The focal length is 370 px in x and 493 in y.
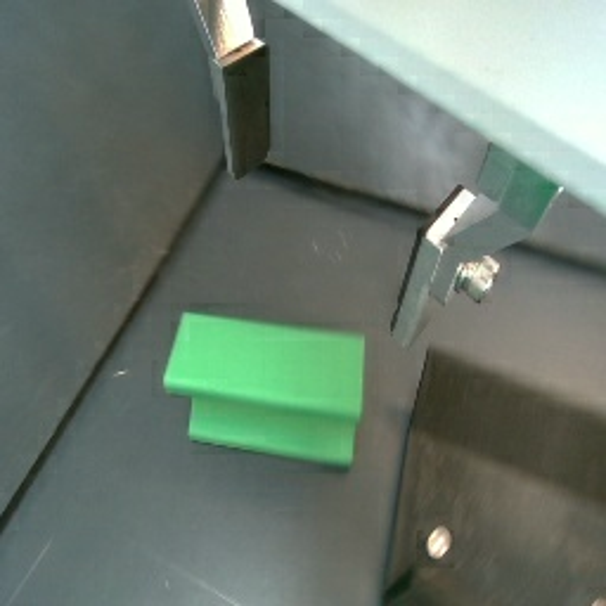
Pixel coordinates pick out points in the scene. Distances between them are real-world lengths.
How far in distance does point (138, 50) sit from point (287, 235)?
0.167m

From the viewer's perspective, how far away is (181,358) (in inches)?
7.60

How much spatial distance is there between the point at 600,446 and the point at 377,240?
17.7 cm

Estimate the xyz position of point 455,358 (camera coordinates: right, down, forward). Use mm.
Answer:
(93, 23, 215)

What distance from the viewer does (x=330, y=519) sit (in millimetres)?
212

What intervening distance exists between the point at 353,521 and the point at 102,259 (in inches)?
8.41

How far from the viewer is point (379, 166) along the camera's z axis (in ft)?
1.045

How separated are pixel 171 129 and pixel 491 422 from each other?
11.50 inches

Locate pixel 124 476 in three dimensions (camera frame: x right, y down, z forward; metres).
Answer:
(-0.105, 0.079, 0.225)

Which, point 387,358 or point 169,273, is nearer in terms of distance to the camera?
point 387,358

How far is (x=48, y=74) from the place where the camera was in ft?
0.830

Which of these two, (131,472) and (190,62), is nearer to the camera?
(131,472)

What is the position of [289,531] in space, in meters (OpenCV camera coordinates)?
(-0.003, 0.096, 0.209)

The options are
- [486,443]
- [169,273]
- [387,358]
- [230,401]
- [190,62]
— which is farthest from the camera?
[190,62]

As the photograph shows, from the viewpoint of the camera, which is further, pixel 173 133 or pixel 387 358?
pixel 173 133

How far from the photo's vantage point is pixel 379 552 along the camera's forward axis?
203mm

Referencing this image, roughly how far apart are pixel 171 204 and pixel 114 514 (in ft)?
0.590

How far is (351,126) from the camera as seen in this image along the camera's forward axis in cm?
32.2

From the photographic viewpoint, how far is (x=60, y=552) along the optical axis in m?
0.206

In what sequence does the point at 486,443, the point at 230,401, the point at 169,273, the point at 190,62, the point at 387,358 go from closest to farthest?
the point at 230,401 → the point at 486,443 → the point at 387,358 → the point at 169,273 → the point at 190,62

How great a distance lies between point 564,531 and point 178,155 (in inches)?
13.07

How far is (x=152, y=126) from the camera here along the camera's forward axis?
303mm

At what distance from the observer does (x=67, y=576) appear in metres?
0.201
